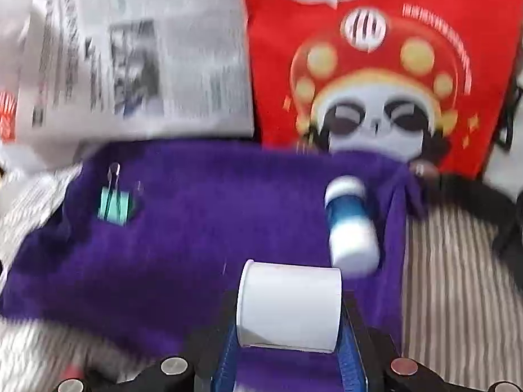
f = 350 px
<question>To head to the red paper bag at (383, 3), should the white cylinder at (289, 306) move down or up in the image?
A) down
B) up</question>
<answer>B</answer>
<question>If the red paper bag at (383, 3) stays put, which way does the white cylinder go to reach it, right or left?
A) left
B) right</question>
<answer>B</answer>
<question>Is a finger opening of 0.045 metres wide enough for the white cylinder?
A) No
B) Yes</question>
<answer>B</answer>
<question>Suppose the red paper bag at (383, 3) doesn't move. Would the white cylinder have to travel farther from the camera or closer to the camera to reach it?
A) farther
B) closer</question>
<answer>A</answer>
